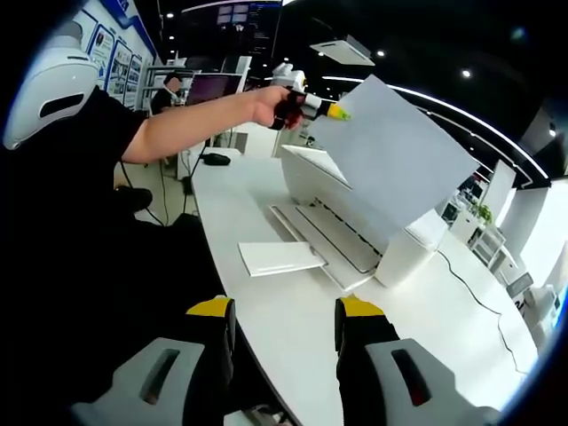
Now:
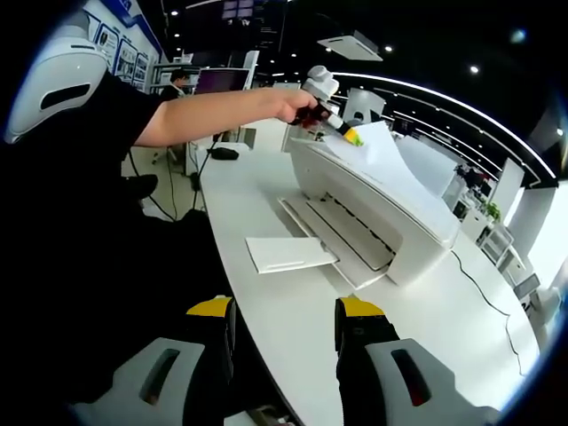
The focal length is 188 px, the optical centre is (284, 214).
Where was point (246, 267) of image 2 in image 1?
[238, 270]
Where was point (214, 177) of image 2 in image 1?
[206, 183]
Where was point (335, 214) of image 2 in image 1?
[324, 219]
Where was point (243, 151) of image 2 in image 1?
[235, 156]
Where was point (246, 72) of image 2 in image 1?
[238, 77]
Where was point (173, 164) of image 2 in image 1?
[165, 168]
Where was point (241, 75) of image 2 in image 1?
[234, 80]
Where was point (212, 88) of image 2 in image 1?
[204, 93]
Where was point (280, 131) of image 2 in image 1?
[271, 137]
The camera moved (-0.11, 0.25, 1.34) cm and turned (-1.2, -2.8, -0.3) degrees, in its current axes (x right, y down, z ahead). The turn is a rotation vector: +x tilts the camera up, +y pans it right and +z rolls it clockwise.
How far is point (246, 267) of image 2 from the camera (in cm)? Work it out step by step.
Match in image 1: (238, 270)
Lens distortion: small
With the camera's turn undone = (238, 270) rotated by (1.2, 2.8, 0.3) degrees = (248, 265)
Disparity in x = 248 − 246 = 2 px, too small to triangulate
Depth ≈ 27.0 cm
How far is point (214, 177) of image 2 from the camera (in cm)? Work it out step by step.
Match in image 1: (206, 183)
Lens distortion: too large to triangulate
Depth ≈ 48.0 cm
